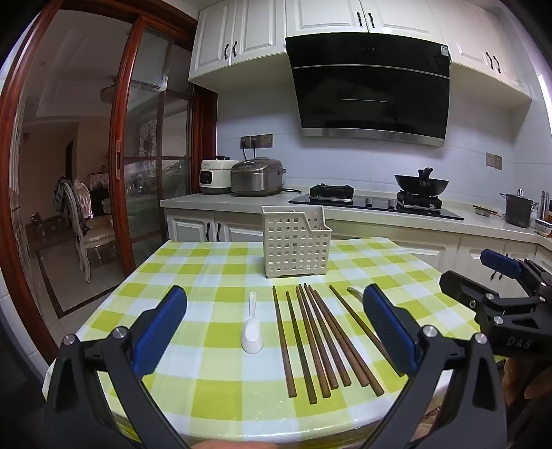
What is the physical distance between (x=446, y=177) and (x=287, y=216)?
1.277 m

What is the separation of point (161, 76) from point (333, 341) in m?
1.697

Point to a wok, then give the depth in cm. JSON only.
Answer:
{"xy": [422, 183], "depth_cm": 78.3}

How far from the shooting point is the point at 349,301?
0.372 m

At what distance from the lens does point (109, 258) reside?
206.1cm

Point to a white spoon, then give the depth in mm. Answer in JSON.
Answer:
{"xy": [251, 332], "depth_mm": 275}

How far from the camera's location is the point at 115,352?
0.168 feet

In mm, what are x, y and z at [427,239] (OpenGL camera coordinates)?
(594, -48, -675)

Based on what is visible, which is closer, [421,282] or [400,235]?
[421,282]

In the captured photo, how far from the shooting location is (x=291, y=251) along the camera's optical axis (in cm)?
45.5

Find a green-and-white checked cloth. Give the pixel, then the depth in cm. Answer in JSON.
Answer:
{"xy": [207, 273], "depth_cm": 48.1}

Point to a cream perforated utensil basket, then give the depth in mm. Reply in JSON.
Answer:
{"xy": [295, 242], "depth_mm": 450}

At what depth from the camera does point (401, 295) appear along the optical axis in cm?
37.4

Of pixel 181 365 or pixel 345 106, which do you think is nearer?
pixel 181 365

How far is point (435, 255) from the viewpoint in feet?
2.211

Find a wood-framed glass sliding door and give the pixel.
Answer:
(148, 173)

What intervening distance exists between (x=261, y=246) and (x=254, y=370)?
455 mm

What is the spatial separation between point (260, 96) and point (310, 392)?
1.648 m

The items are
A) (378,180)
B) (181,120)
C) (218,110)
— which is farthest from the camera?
(218,110)

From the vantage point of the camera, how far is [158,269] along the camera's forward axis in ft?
1.586

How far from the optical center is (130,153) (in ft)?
3.321

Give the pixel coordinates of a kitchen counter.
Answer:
(483,221)

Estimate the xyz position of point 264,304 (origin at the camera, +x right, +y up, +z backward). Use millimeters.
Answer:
(-20, -139, -371)
